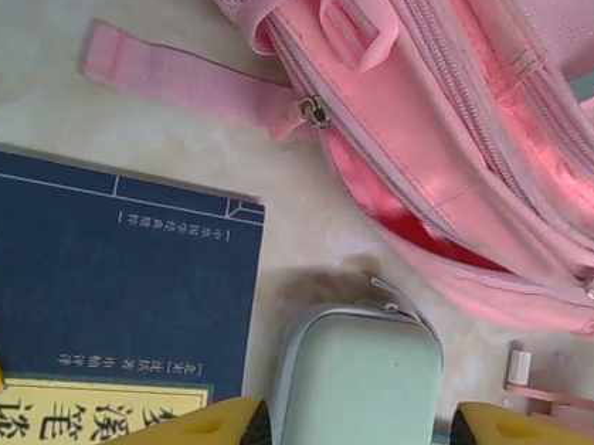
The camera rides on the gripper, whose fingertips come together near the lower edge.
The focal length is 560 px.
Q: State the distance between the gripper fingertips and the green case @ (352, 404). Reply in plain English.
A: The distance from the fingertips to the green case @ (352, 404) is 15.3 cm.
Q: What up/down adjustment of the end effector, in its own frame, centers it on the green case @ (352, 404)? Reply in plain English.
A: In the tool frame, the vertical correction needed to align with the green case @ (352, 404) is 10.3 cm down.
